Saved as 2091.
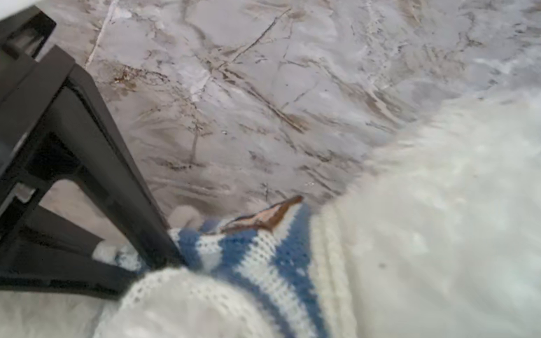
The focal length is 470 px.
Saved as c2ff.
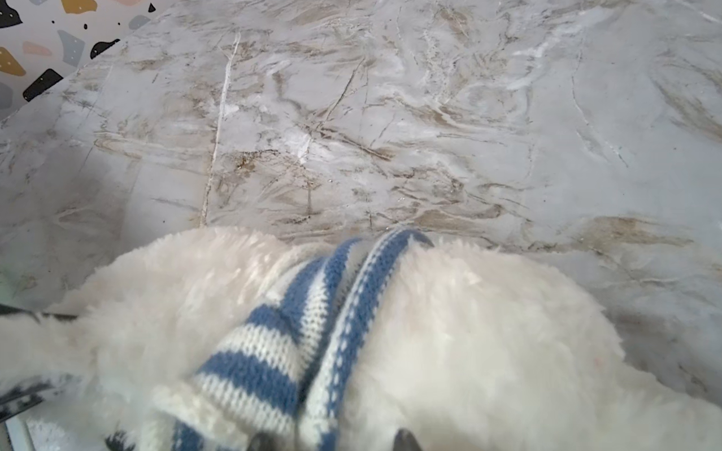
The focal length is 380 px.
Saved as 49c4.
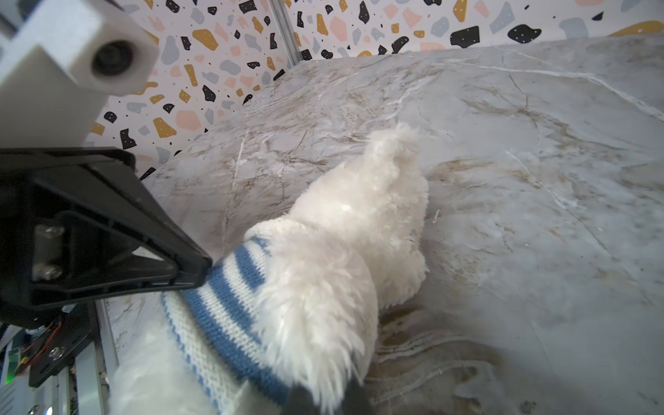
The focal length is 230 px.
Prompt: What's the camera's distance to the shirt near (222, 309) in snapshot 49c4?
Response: 10.2 cm

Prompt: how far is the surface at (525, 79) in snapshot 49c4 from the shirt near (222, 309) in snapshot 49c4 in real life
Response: 46.3 cm

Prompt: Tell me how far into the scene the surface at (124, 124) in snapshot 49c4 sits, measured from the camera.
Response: 55.9 cm

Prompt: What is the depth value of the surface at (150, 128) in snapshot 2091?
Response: 32.3 cm

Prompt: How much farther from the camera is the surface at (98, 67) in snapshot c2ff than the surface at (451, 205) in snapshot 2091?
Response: 33.2 cm

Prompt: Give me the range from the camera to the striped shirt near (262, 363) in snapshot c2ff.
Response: 9.1 cm

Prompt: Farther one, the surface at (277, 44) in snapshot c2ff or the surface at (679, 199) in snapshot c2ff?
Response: The surface at (277, 44) in snapshot c2ff

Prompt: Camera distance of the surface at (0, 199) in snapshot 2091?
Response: 11.4 cm

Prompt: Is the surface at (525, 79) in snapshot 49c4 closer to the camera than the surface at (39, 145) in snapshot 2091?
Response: No

